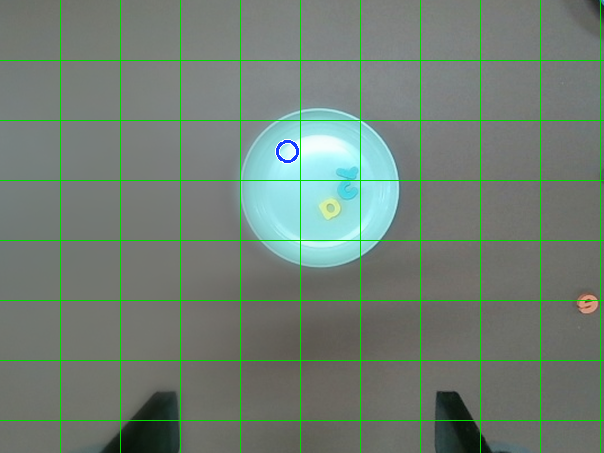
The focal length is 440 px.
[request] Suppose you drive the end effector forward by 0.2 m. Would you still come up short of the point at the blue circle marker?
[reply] Yes
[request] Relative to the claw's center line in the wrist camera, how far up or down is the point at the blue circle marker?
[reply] Up by 0.134 m
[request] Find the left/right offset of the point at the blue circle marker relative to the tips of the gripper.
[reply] Left by 0.051 m
